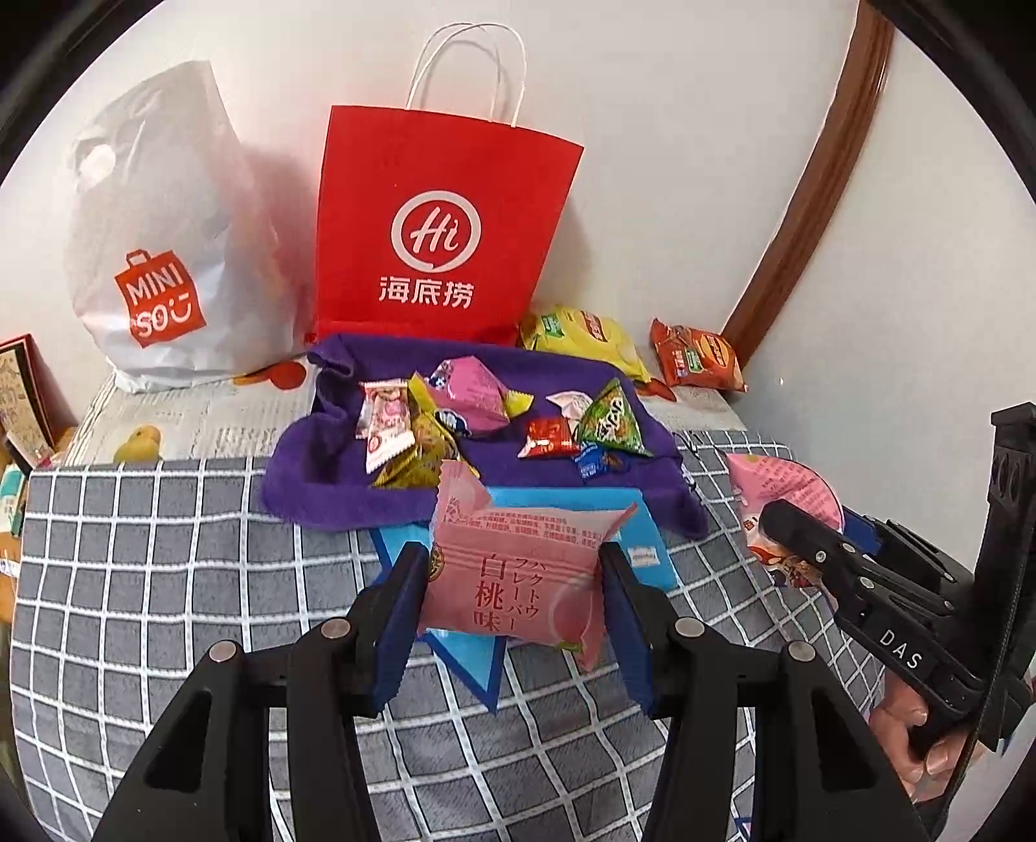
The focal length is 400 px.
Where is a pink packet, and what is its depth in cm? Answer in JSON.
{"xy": [509, 571], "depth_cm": 10.0}
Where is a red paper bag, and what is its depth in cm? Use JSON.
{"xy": [437, 217], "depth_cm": 31.7}
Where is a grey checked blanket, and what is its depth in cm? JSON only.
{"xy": [195, 536], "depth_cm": 21.8}
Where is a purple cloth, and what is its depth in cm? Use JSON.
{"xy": [318, 484], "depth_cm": 25.2}
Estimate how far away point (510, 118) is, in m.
0.330
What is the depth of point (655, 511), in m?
0.342
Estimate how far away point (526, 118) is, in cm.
33.3
